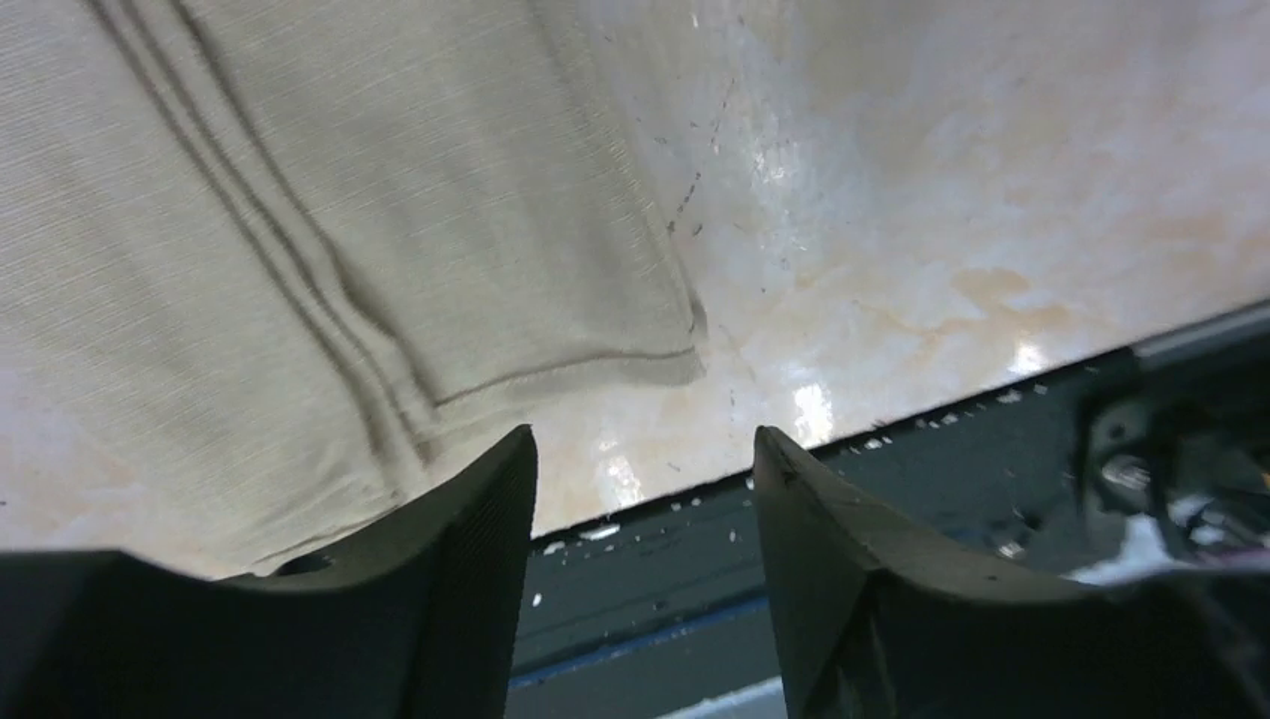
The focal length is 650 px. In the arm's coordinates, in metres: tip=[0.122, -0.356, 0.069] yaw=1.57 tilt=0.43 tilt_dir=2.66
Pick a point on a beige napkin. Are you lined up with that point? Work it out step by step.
Beige napkin: pixel (337, 255)
Spot straight below the gripper: (609, 342)
Error right in the image ≈ -0.071 m
Error up in the image ≈ 0.031 m
Image right, in the arm's axes = (cos(yaw), sin(yaw)) = (cos(1.57), sin(1.57)) = (0.001, 1.000)
Image up, in the arm's axes = (-sin(yaw), cos(yaw)) = (-1.000, 0.001)
Move = error right × image right + error up × image up = -0.071 × (0.001, 1.000) + 0.031 × (-1.000, 0.001) = (-0.031, -0.071) m
New position = tip + move = (0.122, -0.356) + (-0.031, -0.071) = (0.091, -0.427) m
Distance to move = √((-0.031)² + (-0.071)²) = 0.077 m
Lined up (within 0.02 m)? 0.077 ≥ 0.02, so no
